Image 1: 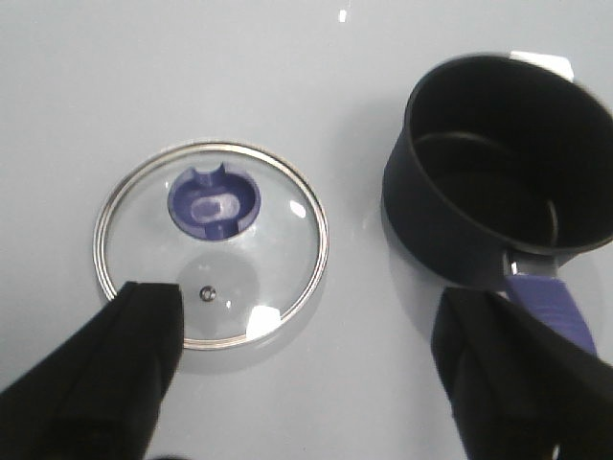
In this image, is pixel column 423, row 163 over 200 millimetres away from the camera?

yes

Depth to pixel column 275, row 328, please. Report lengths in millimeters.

330 millimetres

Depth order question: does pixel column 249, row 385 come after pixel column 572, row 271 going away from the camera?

no

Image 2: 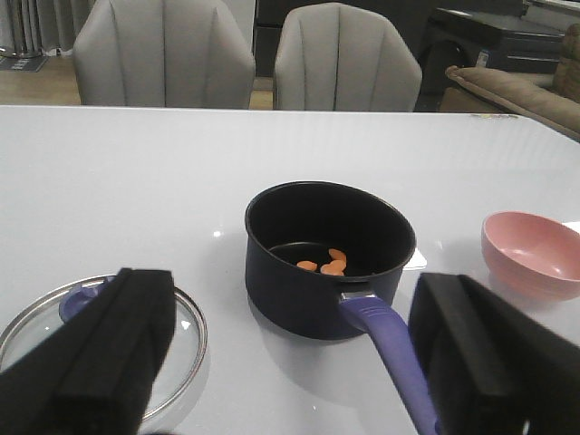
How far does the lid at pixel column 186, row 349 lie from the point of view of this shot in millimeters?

404 millimetres

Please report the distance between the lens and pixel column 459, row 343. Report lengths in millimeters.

86 millimetres

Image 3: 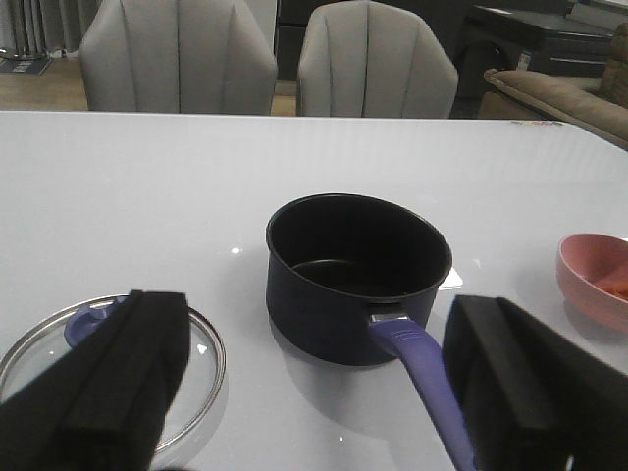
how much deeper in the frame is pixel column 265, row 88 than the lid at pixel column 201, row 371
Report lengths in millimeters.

814 millimetres

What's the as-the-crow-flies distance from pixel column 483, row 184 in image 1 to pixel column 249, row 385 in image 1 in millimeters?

261 millimetres

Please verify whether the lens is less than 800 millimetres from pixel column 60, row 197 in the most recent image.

yes

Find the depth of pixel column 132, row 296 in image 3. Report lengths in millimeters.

103 millimetres

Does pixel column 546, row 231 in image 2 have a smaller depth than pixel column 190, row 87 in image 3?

yes

